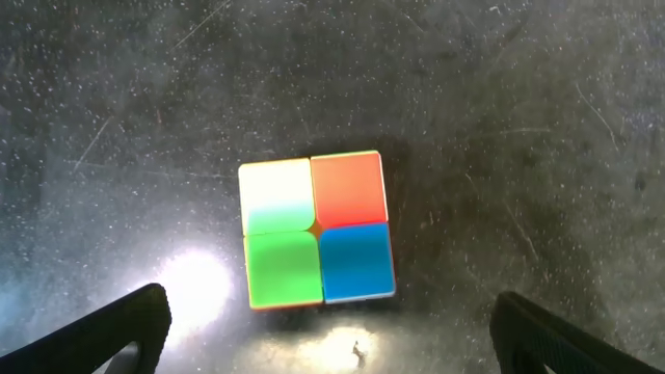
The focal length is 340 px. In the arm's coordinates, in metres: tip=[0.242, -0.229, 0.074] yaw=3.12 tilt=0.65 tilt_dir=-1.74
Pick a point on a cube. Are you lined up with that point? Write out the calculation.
Cube: pixel (316, 231)
Going straight down, the gripper lands at: (332, 276)
Gap right in the picture ≈ -0.005 m
Gap up in the picture ≈ 0.016 m
Picture right, in the arm's axes = (cos(yaw), sin(yaw)) = (cos(3.12), sin(3.12)) = (-1.000, 0.022)
Picture up, in the arm's axes = (-sin(yaw), cos(yaw)) = (-0.022, -1.000)
Move = gap right × picture right + gap up × picture up = -0.005 × (-1.000, 0.022) + 0.016 × (-0.022, -1.000) = (0.005, -0.016) m
New position = tip + move = (0.242, -0.229) + (0.005, -0.016) = (0.247, -0.245) m
Length of the move = √(0.005² + (-0.016)²) = 0.017 m
Lined up (within 0.02 m)? 0.017 < 0.02, so yes
